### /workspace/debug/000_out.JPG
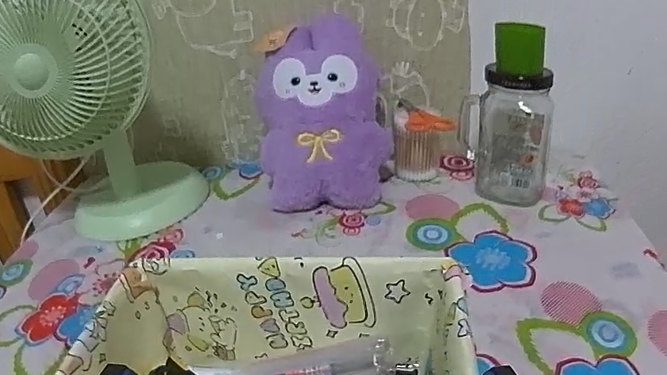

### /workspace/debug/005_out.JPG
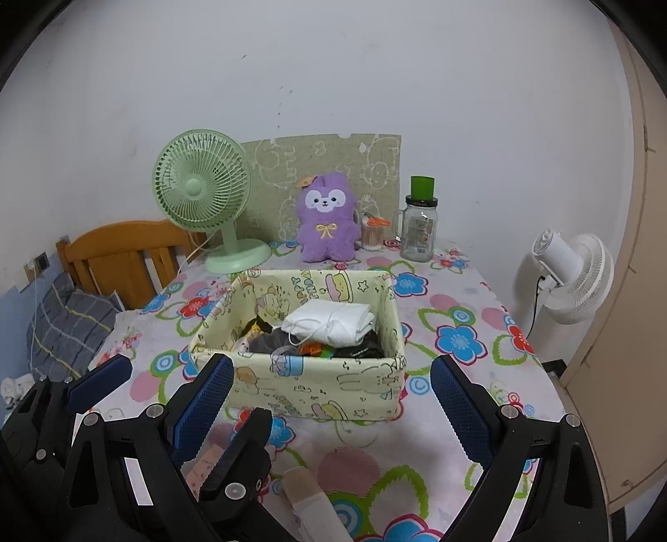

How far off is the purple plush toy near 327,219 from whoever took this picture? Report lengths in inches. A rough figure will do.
The depth is 21in.
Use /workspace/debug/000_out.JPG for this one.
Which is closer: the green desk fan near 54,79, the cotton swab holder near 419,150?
Looks like the green desk fan.
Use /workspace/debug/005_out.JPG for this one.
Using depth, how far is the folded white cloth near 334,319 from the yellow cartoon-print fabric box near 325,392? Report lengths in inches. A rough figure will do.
Close to 3in.
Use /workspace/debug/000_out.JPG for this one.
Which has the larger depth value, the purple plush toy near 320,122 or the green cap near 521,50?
Probably the purple plush toy.
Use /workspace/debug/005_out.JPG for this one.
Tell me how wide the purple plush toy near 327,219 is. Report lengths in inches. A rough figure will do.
About 5in across.
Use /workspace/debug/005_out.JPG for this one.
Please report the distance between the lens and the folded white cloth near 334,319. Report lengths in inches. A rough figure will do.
The folded white cloth near 334,319 sits about 10in away.
